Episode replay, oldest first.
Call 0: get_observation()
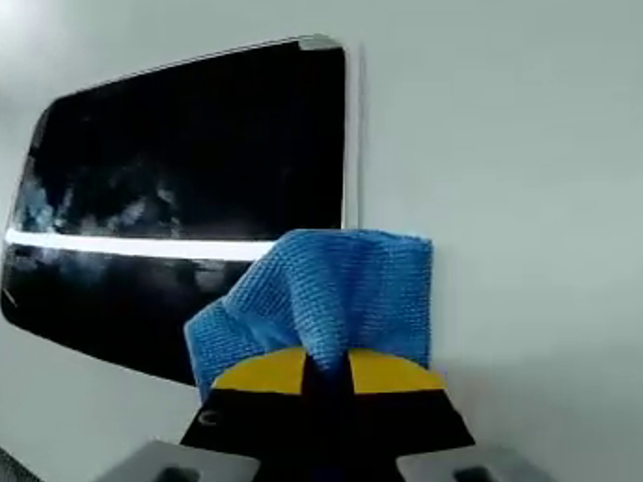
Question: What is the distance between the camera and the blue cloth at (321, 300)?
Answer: Roughly 4.4 inches.

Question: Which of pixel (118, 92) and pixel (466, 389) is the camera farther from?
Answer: It's pixel (118, 92).

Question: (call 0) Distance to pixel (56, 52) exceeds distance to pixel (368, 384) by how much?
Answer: 6.0 inches behind.

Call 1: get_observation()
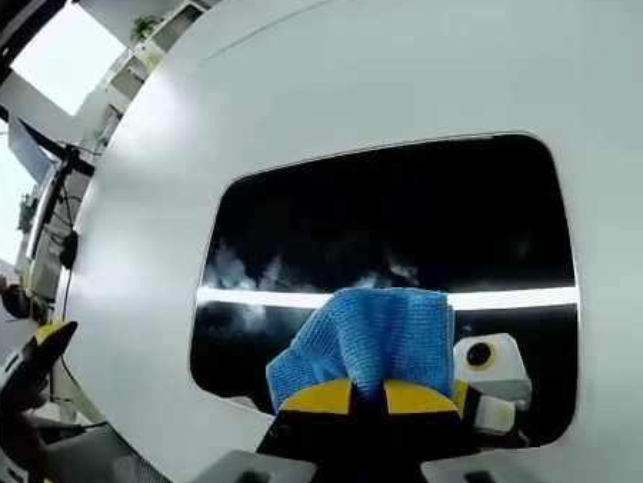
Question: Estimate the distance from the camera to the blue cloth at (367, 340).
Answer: Depth: 4.1 inches.

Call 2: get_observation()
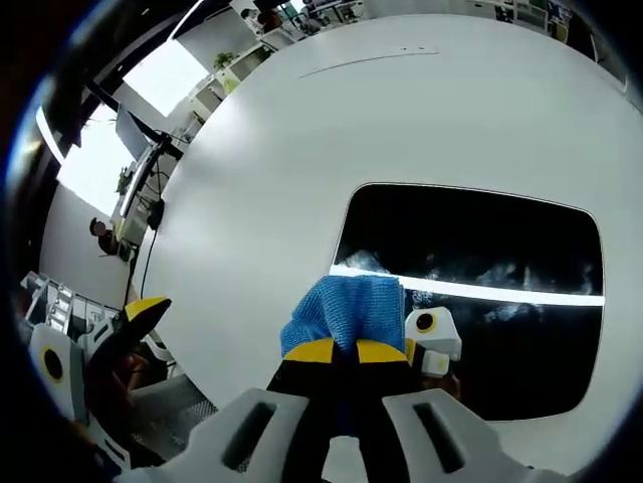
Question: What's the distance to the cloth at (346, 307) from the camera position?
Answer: About 4.2 inches from the camera.

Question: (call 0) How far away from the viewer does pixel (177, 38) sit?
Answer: 7.9 inches or so.

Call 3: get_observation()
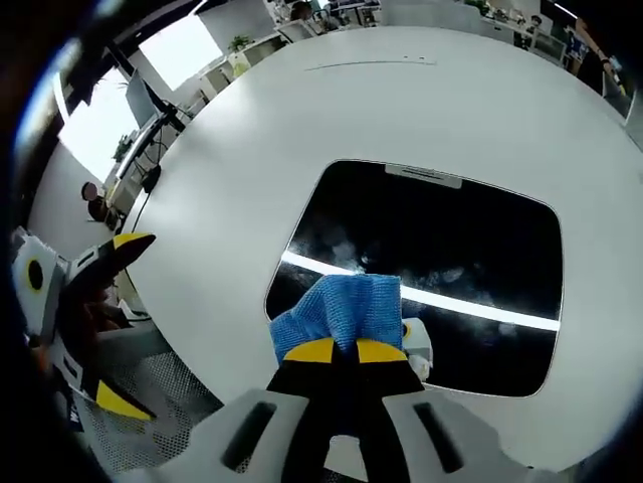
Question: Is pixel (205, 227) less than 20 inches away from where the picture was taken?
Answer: yes

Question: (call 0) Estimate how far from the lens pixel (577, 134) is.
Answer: Roughly 5.3 inches from the viewpoint.

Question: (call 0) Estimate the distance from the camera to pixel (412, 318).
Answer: 4.8 inches or so.

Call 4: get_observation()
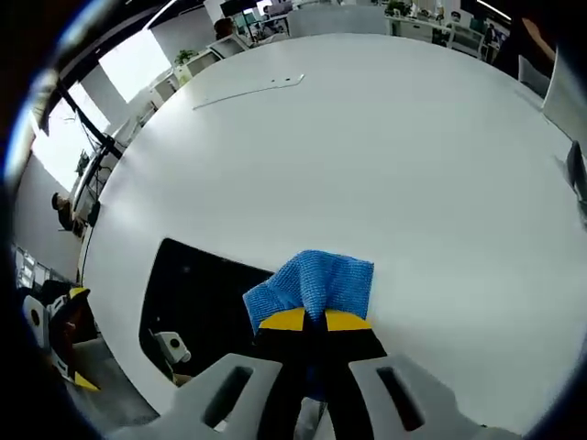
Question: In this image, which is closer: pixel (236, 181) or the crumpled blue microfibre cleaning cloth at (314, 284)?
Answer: The crumpled blue microfibre cleaning cloth at (314, 284) is closer to the camera.

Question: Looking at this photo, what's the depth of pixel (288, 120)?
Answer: The depth is 9.5 inches.

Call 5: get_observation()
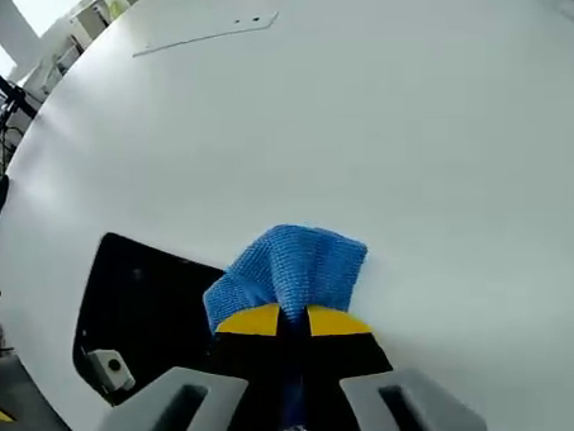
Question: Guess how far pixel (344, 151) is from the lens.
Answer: 8.1 inches from the camera.

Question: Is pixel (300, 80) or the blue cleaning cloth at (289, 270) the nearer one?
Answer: It looks like the blue cleaning cloth at (289, 270) is nearer.

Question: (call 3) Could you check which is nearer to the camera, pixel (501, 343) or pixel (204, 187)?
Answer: Looks like pixel (501, 343).

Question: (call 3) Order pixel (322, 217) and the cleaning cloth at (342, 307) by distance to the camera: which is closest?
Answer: I'd say the cleaning cloth at (342, 307).

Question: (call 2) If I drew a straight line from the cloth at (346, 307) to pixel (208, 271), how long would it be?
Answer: Estimated: 8.0 inches.

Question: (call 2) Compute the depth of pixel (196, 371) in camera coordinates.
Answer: About 7.3 inches.

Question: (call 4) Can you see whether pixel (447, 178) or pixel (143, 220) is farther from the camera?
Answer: My answer is pixel (143, 220).

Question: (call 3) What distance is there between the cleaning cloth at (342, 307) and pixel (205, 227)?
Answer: Just about 8.3 inches.

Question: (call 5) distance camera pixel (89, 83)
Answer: 16.0 inches or so.

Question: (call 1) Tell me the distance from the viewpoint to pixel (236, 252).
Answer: That's 8.0 inches.

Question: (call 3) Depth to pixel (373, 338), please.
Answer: Maybe 4.2 inches.

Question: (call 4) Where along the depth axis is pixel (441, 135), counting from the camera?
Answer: It's about 7.1 inches away.

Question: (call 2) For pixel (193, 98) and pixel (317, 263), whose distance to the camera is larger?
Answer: Pixel (193, 98) is further away.

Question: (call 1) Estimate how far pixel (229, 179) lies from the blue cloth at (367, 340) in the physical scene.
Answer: roughly 7.6 inches

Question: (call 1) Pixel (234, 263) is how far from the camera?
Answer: Roughly 7.9 inches.

